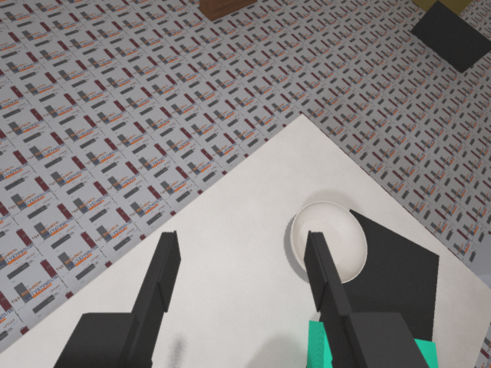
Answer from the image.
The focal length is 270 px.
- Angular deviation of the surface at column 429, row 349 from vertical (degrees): 90
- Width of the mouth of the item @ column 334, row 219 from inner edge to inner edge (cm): 15.5
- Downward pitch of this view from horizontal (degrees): 63
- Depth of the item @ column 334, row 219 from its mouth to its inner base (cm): 3.9
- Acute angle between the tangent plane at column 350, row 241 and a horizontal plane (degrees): 44
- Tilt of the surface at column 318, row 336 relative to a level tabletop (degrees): 90
